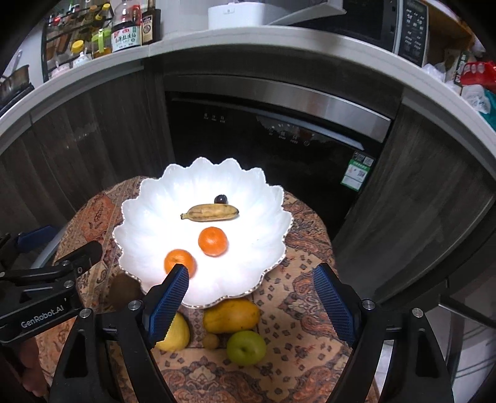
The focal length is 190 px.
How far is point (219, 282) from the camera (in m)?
0.270
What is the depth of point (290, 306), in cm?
25.8
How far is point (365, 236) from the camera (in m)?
0.437
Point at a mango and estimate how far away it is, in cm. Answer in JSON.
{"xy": [232, 316], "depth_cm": 21.7}
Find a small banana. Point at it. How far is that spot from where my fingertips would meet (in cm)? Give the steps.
Where the fingertips would meet: pixel (252, 266), depth ≈ 12.9 cm
Small banana: pixel (210, 212), depth ≈ 33.0 cm
Forward = object depth - fingertip depth = 33.0 - 12.9 = 20.1 cm
Right of the fingertips ≈ -7.0 cm
Down from the fingertips ≈ -3.8 cm
Total distance = sqrt(forward^2 + right^2 + down^2) = sqrt(20.1^2 + (-7.0)^2 + (-3.8)^2) = 21.6 cm
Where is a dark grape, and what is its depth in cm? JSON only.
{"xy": [221, 199], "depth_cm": 35.4}
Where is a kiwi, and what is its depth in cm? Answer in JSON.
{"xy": [122, 290], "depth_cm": 21.0}
